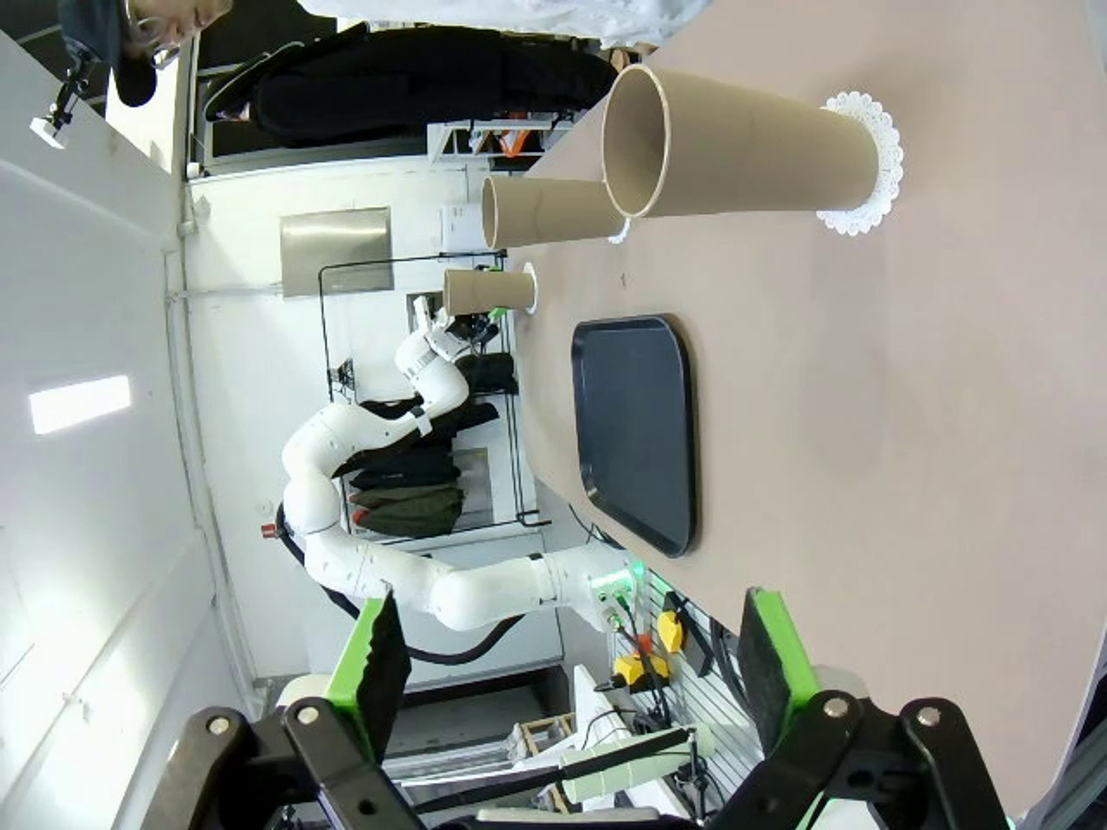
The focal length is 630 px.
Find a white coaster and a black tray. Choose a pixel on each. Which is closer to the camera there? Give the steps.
White coaster: at (855, 104), depth ≈ 33.5 cm
Black tray: at (632, 379), depth ≈ 73.9 cm
Compare the depths: 33.5 < 73.9
Closer to the camera: white coaster
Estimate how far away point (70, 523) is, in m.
2.080
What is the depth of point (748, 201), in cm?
32.5
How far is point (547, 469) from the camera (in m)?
1.177
